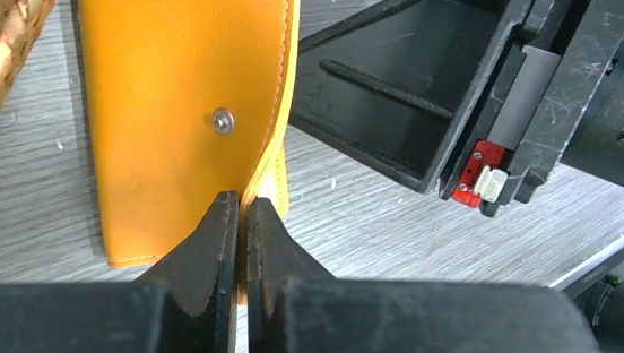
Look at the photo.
Q1. distance from camera to the orange card holder seen at (176, 91)? Report lengths in meters.
A1. 0.147 m.

Q2. Would you say pixel (234, 66) lies more than 0.2 m from where the camera is? Return a boolean.
A2. False

Q3. Taking depth into account, what's the distance between pixel (221, 180) and the orange card holder seen at (176, 91)? Report lengths in meters.
A3. 0.031 m.

Q4. Find the difference in distance from the camera, pixel (559, 284) versus pixel (35, 141). Report lengths in meters.
A4. 0.243 m.

Q5. Between pixel (548, 184) and pixel (260, 191), what's closest to the camera?
A5. Pixel (260, 191).

Q6. what is distance of pixel (93, 67) to the camera
Report lengths in meters.
A6. 0.151 m.

